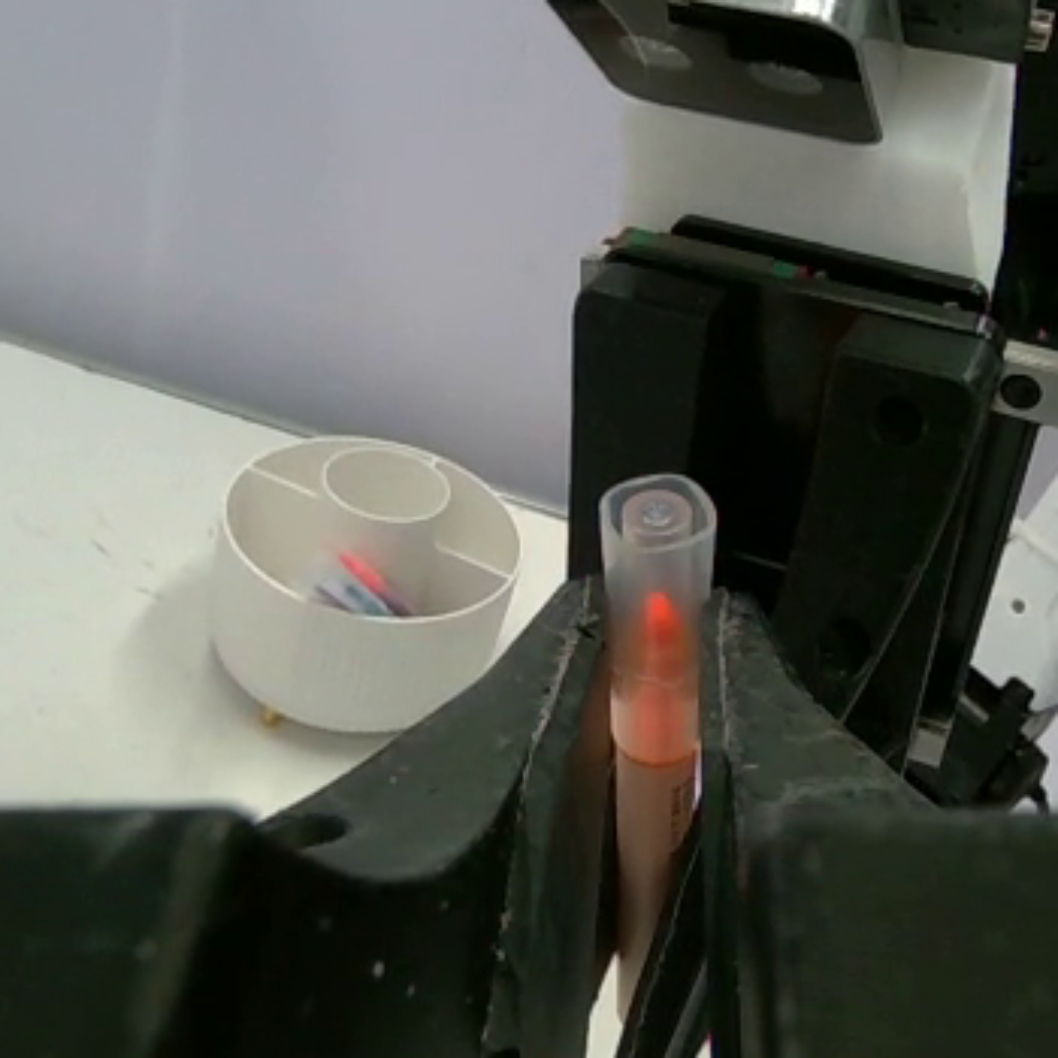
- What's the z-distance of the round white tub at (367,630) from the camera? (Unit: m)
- ~0.538 m.
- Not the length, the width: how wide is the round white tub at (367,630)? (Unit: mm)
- ~136 mm.
